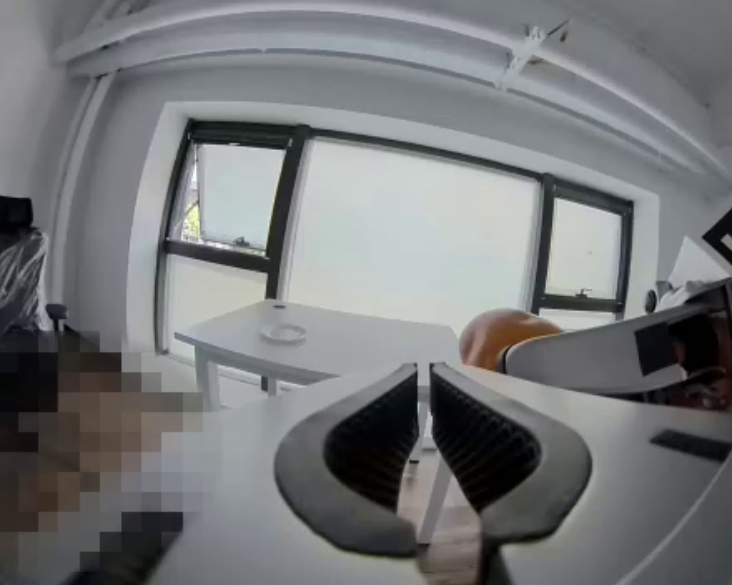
[request] Tell me the distance from the viewpoint to the spot at (223, 102).
[A] 184.1 centimeters
[B] 117.6 centimeters
[reply] [B] 117.6 centimeters
[request] Tell me the distance from the viewpoint to the potato at pixel (504, 334).
[A] 26.5 centimeters
[B] 103.0 centimeters
[C] 52.3 centimeters
[D] 13.5 centimeters
[reply] [D] 13.5 centimeters
[request] Tell me the distance from the viewpoint to the spot at (253, 211).
[A] 97.4 centimeters
[B] 55.5 centimeters
[C] 299.6 centimeters
[D] 170.8 centimeters
[reply] [D] 170.8 centimeters
[request] Tell me the distance from the viewpoint to the plate at pixel (285, 331).
[A] 49.0 centimeters
[B] 88.7 centimeters
[reply] [B] 88.7 centimeters
